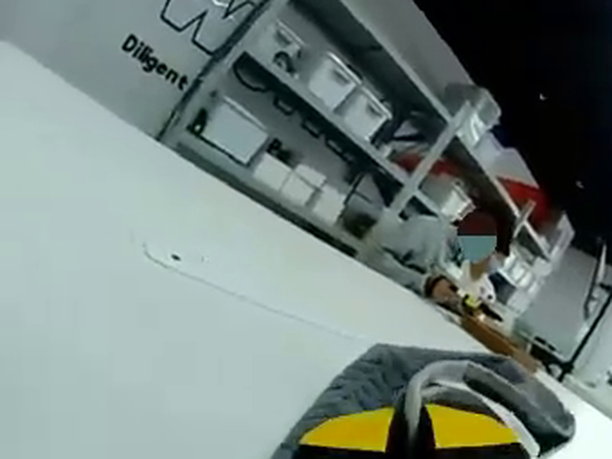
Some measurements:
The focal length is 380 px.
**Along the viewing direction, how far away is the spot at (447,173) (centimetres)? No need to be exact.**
The camera is 361 cm from the spot at (447,173).

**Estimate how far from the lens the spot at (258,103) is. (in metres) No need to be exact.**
Maybe 2.59 m.

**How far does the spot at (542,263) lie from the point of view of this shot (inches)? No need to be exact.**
It's 178 in away.

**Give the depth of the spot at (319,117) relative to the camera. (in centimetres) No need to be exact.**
271 cm.

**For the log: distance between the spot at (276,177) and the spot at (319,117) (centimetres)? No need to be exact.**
My estimate is 58 cm.

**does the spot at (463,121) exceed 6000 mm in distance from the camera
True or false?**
False.

